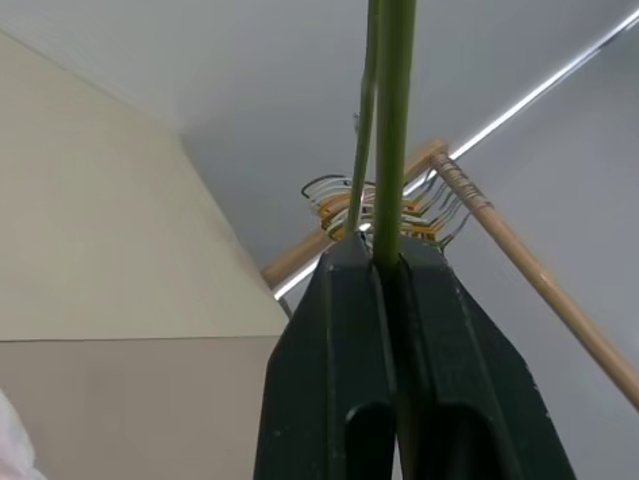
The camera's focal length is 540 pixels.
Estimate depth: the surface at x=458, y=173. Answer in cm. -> approximately 79.3 cm
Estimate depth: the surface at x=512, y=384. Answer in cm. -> approximately 6.4 cm
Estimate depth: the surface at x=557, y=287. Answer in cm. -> approximately 73.5 cm
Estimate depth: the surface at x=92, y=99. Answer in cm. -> approximately 68.5 cm
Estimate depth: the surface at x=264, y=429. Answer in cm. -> approximately 6.1 cm
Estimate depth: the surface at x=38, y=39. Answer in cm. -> approximately 59.8 cm
